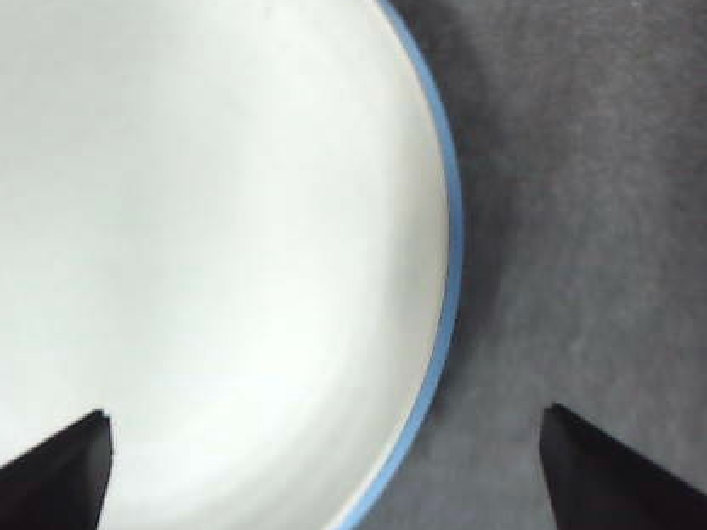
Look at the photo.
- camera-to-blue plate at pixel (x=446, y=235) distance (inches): 7.3
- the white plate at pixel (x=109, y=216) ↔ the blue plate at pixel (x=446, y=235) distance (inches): 4.2
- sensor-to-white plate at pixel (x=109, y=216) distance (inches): 9.1
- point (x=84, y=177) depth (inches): 9.2
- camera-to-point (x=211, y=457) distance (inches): 8.5
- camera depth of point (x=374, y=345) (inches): 7.9
